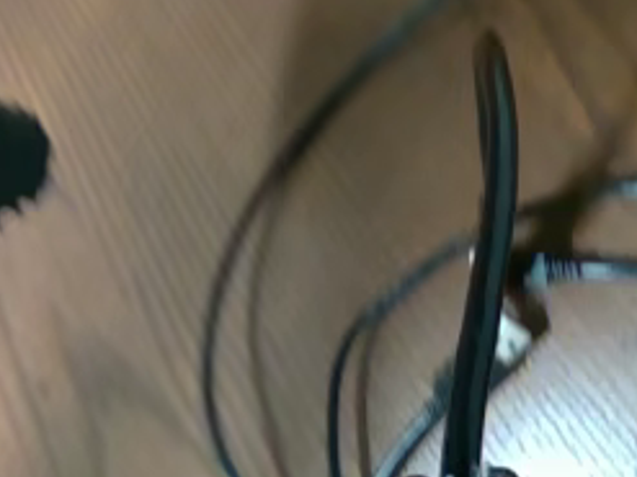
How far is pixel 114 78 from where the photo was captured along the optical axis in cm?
38.9

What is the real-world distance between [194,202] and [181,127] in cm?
3.3

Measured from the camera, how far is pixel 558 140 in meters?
0.253

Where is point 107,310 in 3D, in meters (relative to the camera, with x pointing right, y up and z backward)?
(-0.088, -0.031, -0.371)

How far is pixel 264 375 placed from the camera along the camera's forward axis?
12.35 inches

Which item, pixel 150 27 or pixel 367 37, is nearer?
pixel 367 37

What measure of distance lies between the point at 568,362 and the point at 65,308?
23.6cm

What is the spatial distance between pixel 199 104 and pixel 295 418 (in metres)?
0.136

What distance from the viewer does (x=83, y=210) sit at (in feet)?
1.279

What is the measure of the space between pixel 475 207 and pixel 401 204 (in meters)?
0.029

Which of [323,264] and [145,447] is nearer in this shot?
[323,264]

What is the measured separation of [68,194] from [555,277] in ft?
0.783

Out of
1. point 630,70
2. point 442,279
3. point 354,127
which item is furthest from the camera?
point 354,127

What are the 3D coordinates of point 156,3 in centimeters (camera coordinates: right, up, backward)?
(-6.8, 10.2, -37.9)

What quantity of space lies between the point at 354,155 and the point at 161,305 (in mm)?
107

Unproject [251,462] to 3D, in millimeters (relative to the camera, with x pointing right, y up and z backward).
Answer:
(-23, -82, -312)

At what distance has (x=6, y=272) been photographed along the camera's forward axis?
1.376 feet

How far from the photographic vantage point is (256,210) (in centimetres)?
32.6

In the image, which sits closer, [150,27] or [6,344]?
[150,27]

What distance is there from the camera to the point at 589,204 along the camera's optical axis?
0.244 m

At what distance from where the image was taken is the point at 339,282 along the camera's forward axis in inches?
11.73

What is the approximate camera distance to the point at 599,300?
23.8 centimetres

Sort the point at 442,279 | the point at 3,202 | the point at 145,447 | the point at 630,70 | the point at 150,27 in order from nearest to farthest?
the point at 3,202, the point at 630,70, the point at 442,279, the point at 145,447, the point at 150,27
